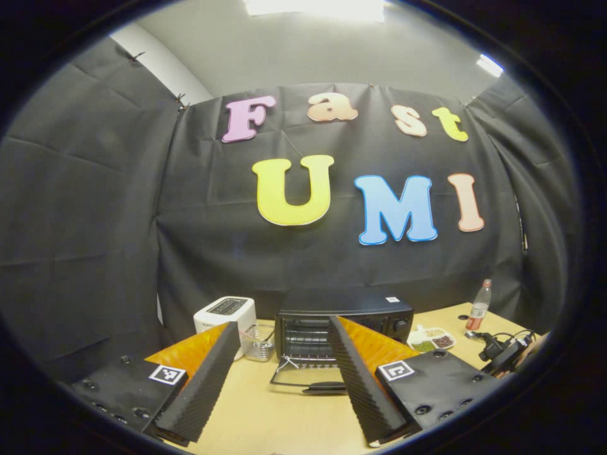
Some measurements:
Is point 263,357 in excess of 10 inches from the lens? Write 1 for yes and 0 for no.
1
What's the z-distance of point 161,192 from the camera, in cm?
Depth: 85.3 centimeters.
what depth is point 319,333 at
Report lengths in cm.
Looks like 56.6 centimeters.
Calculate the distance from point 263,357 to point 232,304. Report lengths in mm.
I'd say 216 millimeters.
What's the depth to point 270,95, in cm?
Somewhere near 103.5 centimeters.
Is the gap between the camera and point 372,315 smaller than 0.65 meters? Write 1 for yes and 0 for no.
1
